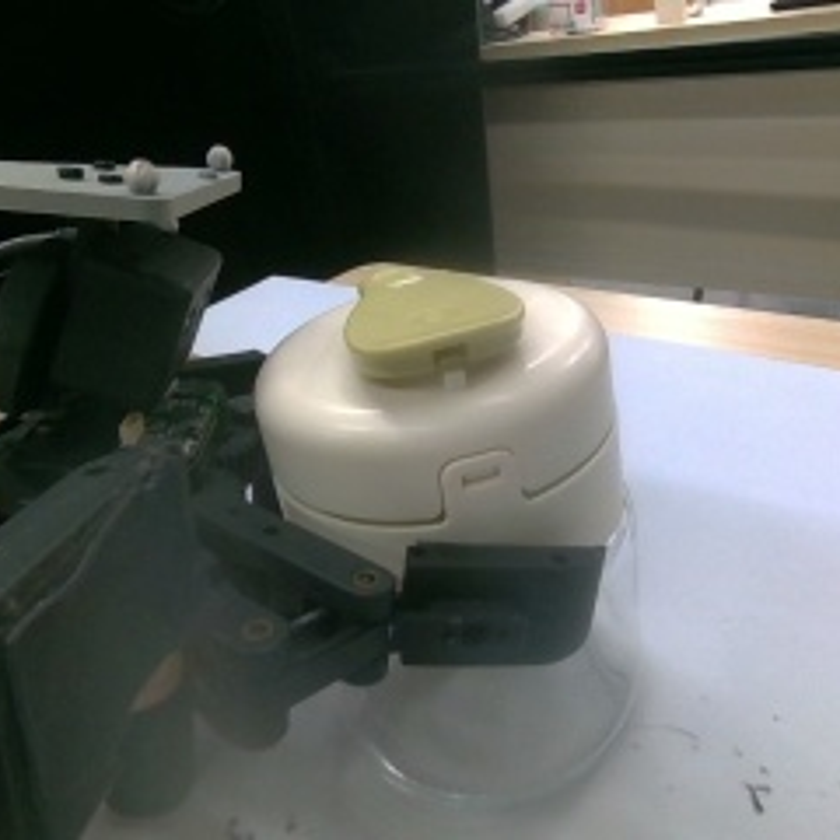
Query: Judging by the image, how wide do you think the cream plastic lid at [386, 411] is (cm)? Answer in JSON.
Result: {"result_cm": 7.2}
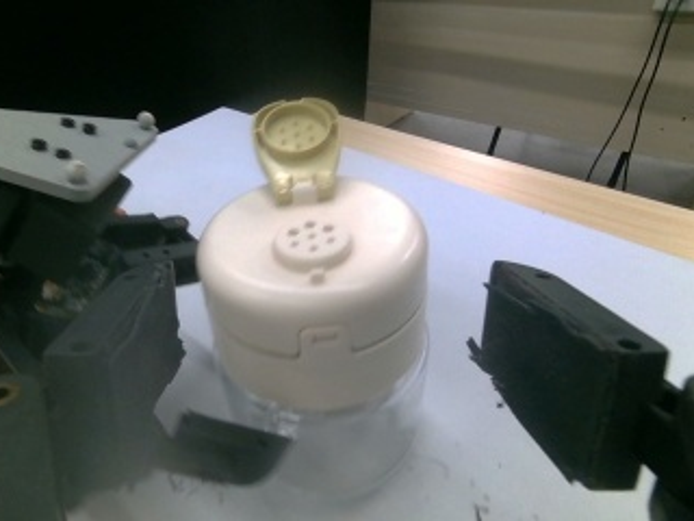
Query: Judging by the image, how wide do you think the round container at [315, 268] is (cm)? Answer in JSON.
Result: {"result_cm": 7.1}
